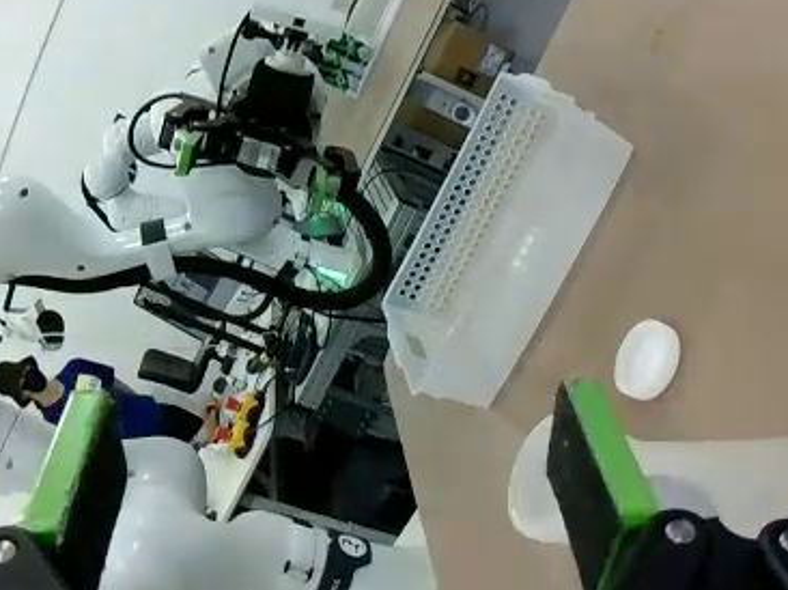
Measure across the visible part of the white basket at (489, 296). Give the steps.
Actual size ≈ 28.0 cm
Edge pixels: (422, 391), (572, 102)
Apparent size = √((572 - 422)² + (391 - 102)²) = 326 px
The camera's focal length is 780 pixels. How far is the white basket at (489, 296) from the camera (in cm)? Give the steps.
Depth = focal length · actual size / apparent size = 780 · 28.0 / 326 = 67.0 cm
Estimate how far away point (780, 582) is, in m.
0.076
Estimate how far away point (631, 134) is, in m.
0.631
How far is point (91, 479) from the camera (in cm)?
11.7
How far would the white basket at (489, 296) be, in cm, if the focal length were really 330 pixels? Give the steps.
Depth = focal length · actual size / apparent size = 330 · 28.0 / 326 = 28.3 cm
